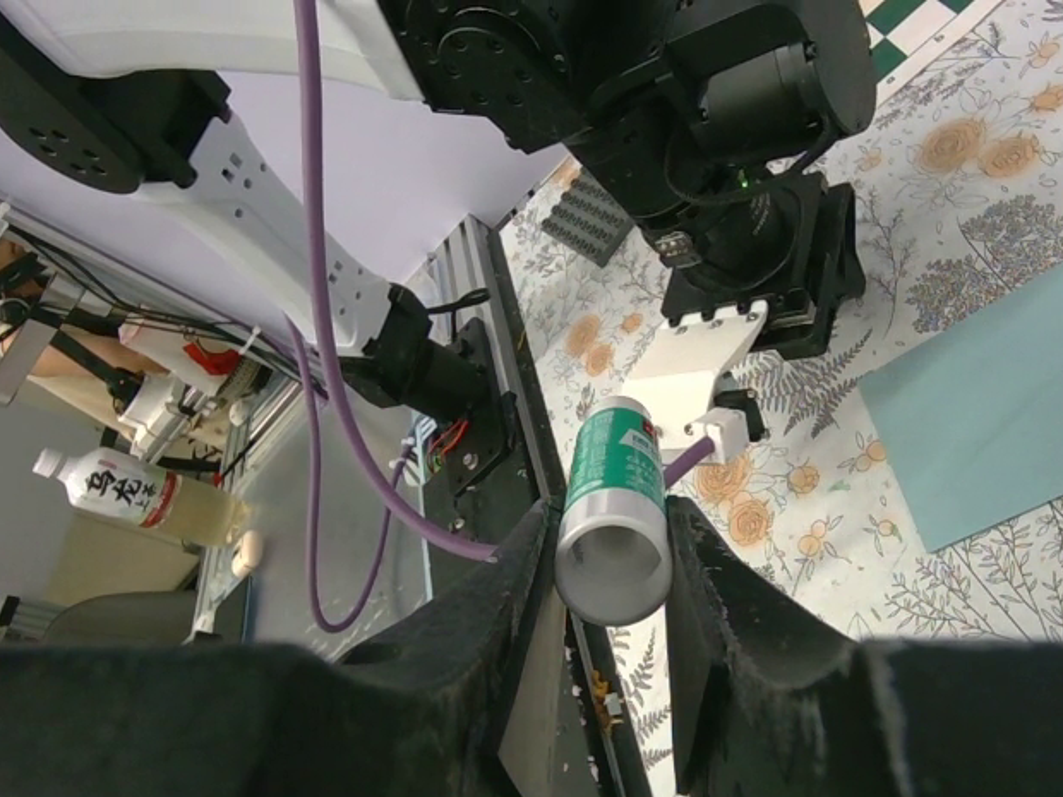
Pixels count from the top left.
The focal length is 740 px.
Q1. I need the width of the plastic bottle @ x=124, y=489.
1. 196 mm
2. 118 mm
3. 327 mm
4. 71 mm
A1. 4.

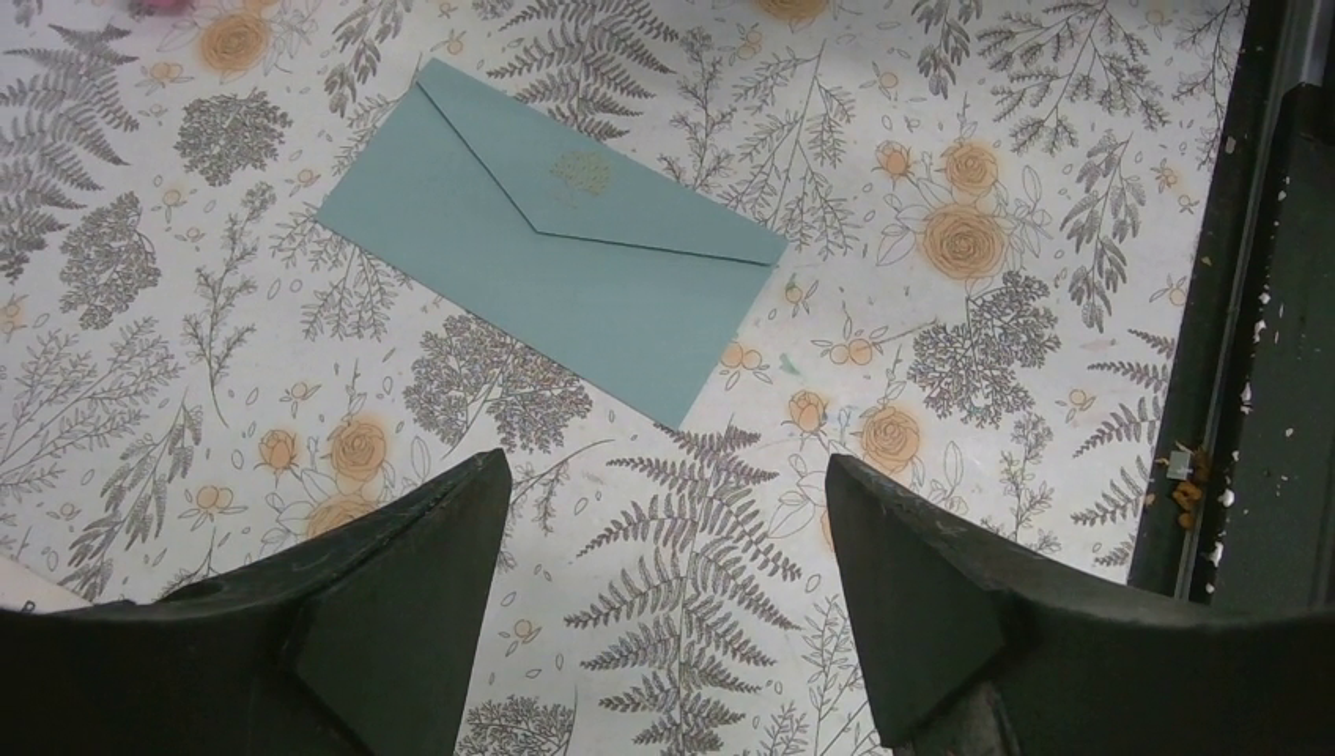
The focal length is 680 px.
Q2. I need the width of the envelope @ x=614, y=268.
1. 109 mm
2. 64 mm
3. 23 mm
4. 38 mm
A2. 1.

